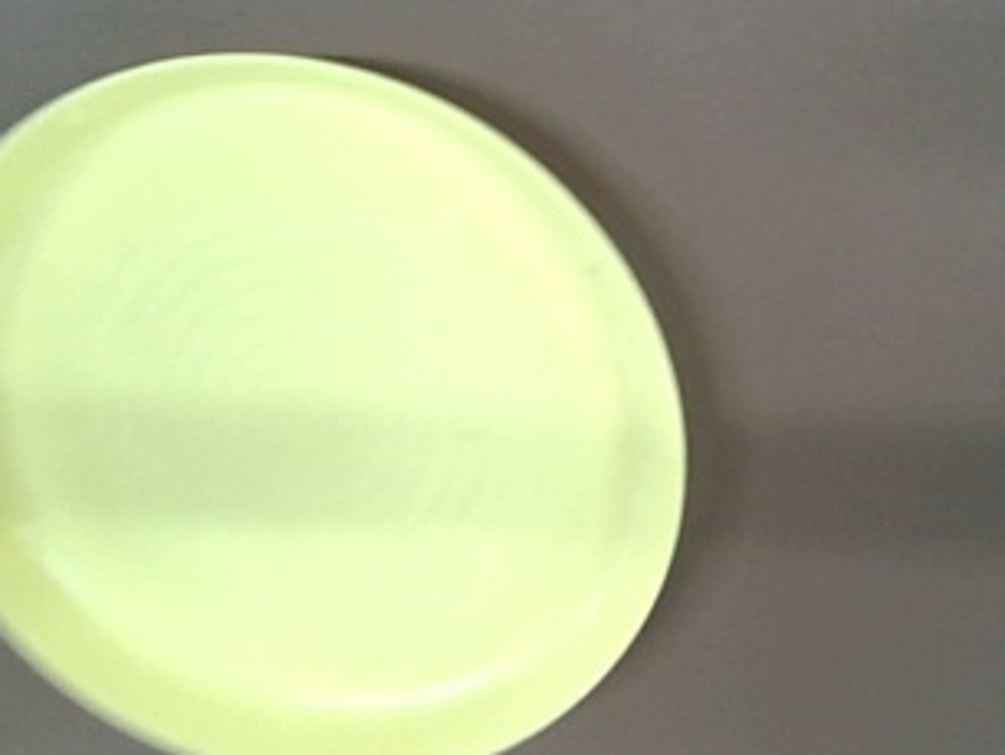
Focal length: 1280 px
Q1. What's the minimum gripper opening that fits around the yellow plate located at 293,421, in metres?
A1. Approx. 0.184 m.

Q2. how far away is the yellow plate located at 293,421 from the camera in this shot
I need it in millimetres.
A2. Approx. 305 mm.

